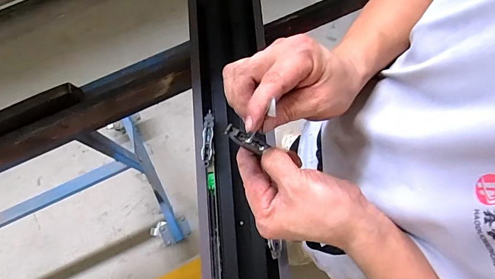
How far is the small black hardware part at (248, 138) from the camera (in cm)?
34.9
